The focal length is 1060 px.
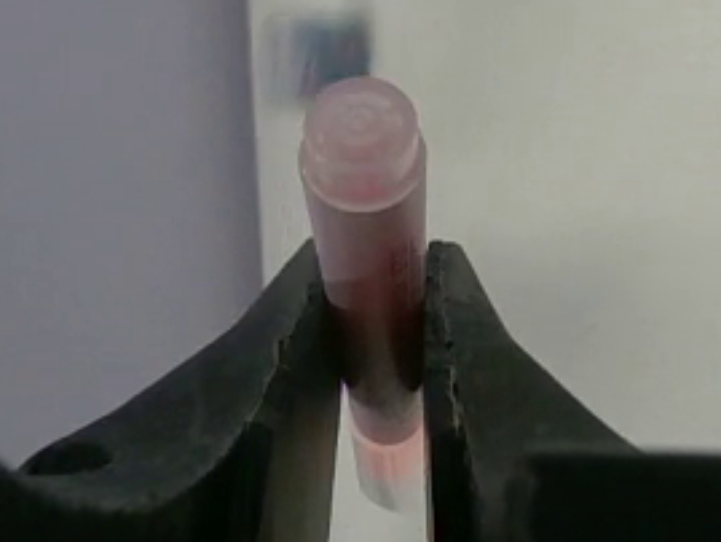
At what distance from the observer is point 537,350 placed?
1.508 ft

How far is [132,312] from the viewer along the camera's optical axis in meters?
0.902

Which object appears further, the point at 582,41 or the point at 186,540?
the point at 582,41

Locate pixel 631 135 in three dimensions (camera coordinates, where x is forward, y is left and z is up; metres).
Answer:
(0.376, -0.099, 0.049)

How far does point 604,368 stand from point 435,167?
0.560ft

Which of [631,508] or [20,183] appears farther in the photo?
[20,183]

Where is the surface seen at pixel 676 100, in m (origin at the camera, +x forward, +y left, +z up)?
(0.350, -0.108, 0.058)

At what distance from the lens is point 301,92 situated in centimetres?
62.0

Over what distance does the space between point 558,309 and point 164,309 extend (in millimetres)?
532

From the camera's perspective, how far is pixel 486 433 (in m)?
0.082

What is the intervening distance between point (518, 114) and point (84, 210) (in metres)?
0.526

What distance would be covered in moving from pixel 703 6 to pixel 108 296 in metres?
0.658

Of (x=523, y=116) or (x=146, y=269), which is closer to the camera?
(x=523, y=116)

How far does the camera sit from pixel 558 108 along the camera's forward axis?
0.422 metres

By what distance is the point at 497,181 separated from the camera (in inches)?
18.83

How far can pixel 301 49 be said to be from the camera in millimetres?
616

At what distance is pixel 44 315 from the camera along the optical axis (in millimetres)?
879

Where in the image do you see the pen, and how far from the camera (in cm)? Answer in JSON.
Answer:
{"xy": [363, 210], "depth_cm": 10.0}
